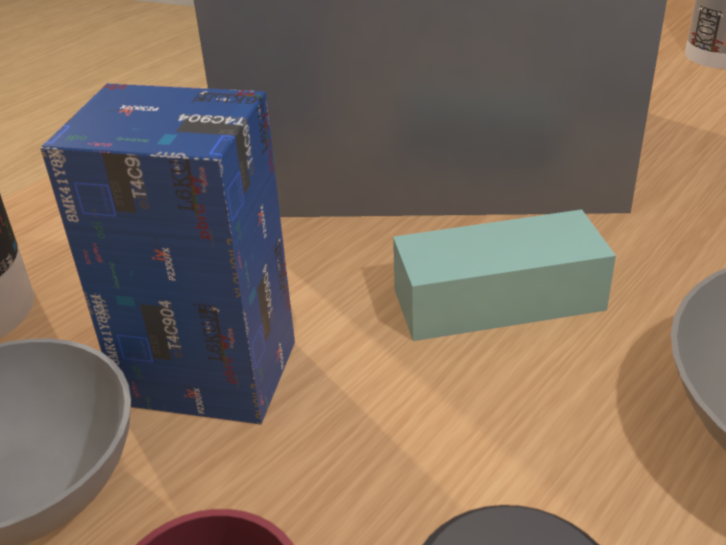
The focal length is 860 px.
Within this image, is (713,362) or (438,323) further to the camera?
(438,323)

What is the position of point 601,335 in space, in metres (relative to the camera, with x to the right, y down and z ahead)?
(0.146, 0.039, 0.527)

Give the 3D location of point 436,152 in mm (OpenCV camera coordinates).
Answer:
(52, -85, 610)

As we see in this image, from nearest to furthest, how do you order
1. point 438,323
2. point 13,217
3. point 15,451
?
point 15,451 < point 438,323 < point 13,217

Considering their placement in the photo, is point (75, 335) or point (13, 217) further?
point (13, 217)

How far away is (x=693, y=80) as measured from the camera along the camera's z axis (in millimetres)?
808

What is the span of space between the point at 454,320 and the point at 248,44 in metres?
0.227

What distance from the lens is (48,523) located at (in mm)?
388

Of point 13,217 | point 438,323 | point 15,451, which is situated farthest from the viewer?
point 13,217

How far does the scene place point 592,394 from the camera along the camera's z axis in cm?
48.8

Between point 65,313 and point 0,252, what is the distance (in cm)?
6.0

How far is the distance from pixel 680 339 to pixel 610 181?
20.0cm

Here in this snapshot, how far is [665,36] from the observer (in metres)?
0.895

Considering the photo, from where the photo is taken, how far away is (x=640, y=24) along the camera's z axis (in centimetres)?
54.8

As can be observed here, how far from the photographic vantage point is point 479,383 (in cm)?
49.9

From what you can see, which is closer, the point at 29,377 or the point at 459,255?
the point at 29,377

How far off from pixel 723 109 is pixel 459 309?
1.277 feet

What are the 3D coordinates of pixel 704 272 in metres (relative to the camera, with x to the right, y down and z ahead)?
(0.228, 0.000, 0.573)

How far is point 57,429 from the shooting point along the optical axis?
47.4cm

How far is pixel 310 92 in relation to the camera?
586 mm

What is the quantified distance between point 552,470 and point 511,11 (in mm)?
287

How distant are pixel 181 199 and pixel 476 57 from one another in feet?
0.843

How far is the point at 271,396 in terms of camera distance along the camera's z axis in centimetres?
49.2
